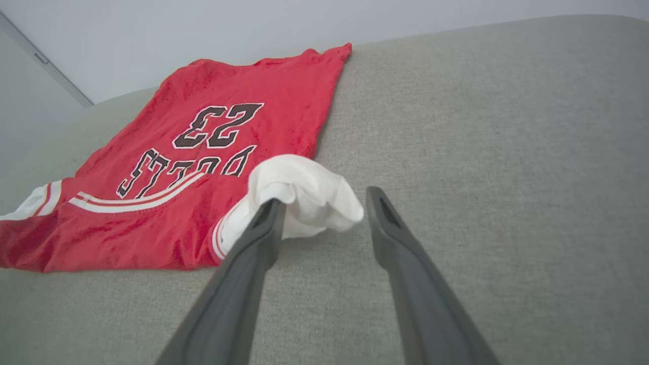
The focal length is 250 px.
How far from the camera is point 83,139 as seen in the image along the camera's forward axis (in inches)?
15.71

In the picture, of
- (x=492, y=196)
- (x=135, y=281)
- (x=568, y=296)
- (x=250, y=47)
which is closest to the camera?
(x=568, y=296)

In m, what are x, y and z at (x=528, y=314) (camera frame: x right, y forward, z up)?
(0.112, 0.128, -0.073)

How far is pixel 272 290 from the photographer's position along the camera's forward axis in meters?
0.168

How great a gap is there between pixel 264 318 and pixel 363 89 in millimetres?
245

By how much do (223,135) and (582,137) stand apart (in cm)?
33.0

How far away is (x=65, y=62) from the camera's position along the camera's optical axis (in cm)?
73.6

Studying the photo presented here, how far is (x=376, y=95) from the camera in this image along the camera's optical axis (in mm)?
270

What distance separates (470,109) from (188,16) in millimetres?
672

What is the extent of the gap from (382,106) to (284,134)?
0.342 ft

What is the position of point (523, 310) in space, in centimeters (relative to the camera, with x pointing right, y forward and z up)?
(11.0, 12.9, -7.1)

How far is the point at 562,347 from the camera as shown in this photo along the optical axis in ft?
0.382

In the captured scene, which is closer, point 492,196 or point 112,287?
point 492,196

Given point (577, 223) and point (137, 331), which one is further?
point (137, 331)

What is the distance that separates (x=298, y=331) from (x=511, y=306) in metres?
0.123

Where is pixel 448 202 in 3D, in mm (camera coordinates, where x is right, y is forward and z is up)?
(89, 173, -15)

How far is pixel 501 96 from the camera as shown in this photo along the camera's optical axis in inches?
8.91

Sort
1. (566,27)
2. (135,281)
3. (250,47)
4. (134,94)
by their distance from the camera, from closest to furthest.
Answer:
1. (135,281)
2. (566,27)
3. (134,94)
4. (250,47)

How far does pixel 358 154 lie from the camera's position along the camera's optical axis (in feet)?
0.710

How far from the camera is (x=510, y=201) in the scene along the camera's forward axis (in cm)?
16.3

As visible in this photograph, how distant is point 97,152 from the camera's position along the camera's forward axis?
0.325 metres

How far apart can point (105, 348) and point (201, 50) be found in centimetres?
68.5
